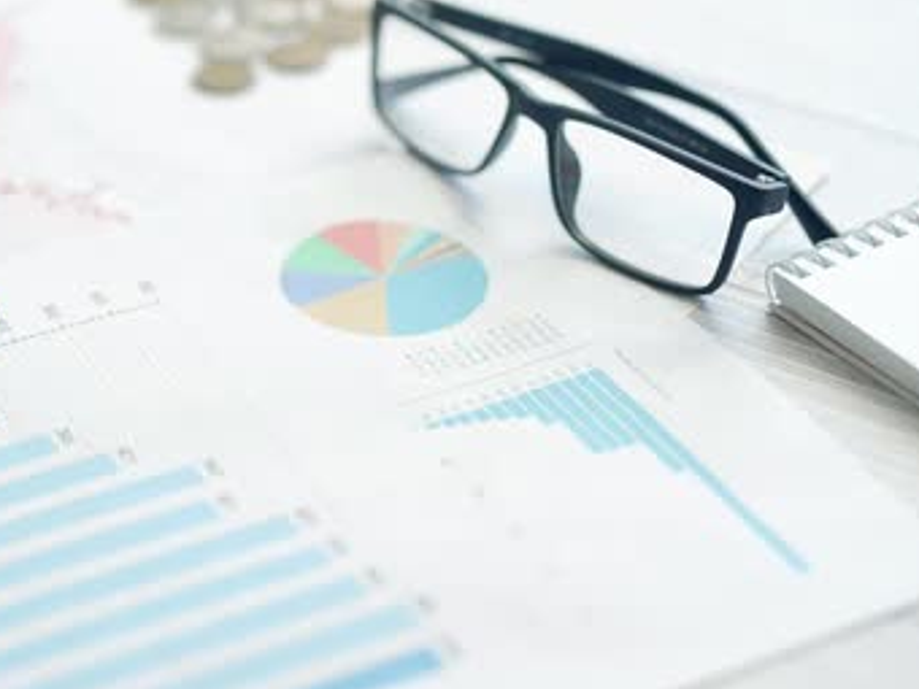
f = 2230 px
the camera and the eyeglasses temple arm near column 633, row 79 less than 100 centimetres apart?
yes
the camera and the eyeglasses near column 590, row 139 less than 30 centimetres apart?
no
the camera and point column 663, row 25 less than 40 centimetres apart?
no
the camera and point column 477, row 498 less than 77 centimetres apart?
yes
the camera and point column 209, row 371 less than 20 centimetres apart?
no
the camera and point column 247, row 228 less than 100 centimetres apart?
yes
